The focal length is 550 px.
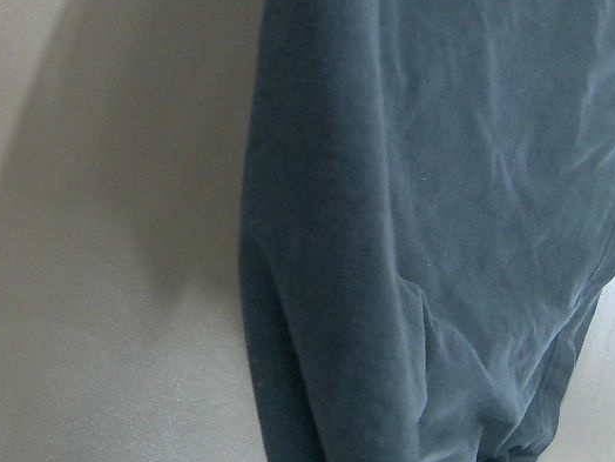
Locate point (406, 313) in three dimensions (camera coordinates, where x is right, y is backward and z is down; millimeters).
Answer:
(49, -268, 41)

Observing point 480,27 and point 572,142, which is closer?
point 480,27

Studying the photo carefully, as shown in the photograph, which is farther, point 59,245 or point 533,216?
point 533,216

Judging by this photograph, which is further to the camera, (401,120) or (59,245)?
(401,120)

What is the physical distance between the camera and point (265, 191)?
0.564 ft

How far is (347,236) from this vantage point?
0.538 feet

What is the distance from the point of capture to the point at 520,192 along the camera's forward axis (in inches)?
12.31

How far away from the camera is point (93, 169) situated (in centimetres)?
18.4

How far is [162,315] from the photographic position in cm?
20.6

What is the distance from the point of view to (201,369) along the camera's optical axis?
0.717ft

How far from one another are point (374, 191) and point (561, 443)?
33.6 centimetres

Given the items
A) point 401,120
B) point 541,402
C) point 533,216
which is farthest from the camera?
point 541,402

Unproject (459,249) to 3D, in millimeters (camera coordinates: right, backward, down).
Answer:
(81, -289, 10)

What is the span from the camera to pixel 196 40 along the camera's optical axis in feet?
0.65

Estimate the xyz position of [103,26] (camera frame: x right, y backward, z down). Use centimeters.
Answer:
(-6.6, -17.9, -6.6)

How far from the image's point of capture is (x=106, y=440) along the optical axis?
201 millimetres

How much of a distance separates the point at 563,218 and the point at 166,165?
0.26m

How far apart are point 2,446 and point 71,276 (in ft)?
0.19

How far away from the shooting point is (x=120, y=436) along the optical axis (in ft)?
0.67

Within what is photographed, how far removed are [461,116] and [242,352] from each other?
15.9 centimetres

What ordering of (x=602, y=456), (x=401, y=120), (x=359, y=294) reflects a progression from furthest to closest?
(x=602, y=456)
(x=401, y=120)
(x=359, y=294)

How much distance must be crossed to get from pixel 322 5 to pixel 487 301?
0.670 feet

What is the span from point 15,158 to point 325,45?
10.1 cm
